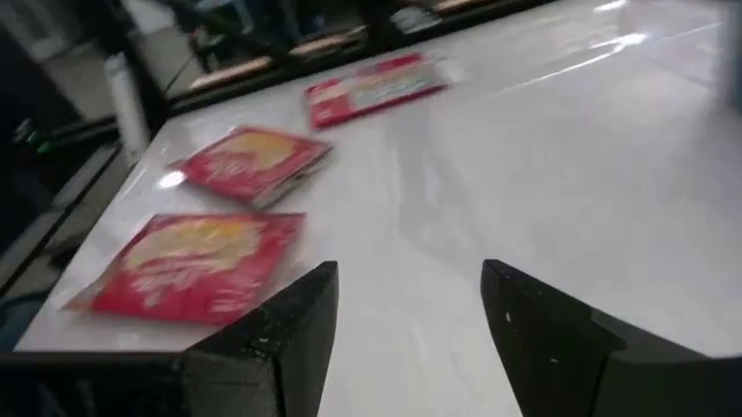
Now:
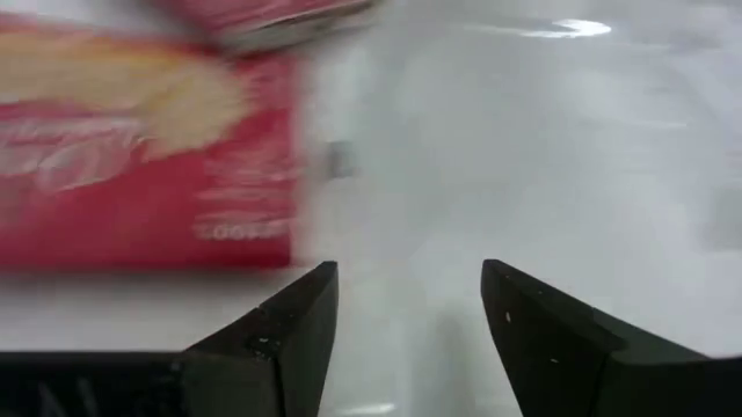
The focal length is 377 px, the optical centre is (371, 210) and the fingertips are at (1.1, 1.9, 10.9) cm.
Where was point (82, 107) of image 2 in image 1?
[195, 254]
